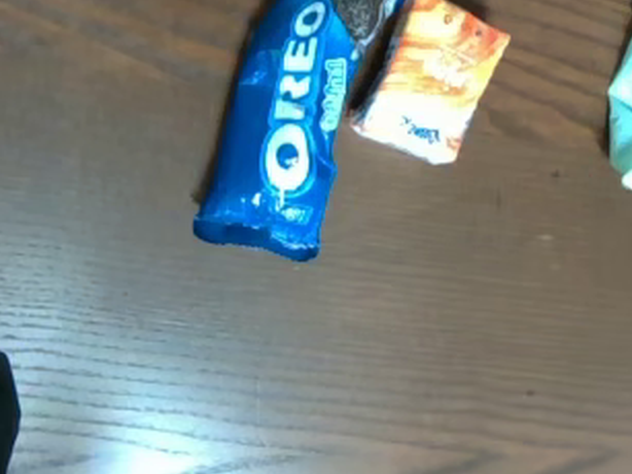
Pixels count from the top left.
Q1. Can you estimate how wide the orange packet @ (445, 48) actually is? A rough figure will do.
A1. Close to 5 cm.

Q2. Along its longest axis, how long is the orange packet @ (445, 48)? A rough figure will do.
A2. 7 cm, roughly.

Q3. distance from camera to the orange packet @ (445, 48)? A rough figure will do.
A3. The camera is 32 cm from the orange packet @ (445, 48).

